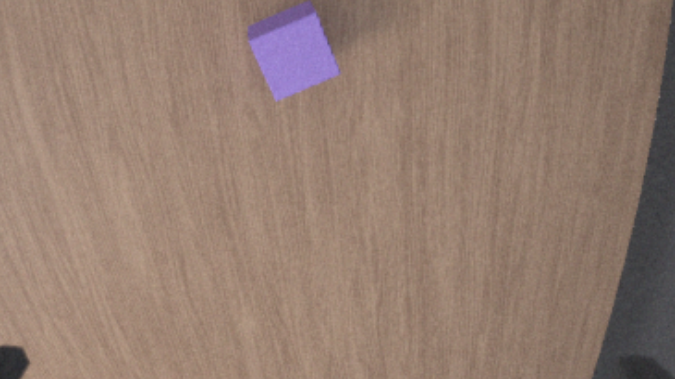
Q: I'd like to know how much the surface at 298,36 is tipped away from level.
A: 0 degrees
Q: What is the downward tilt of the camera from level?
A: 58 degrees
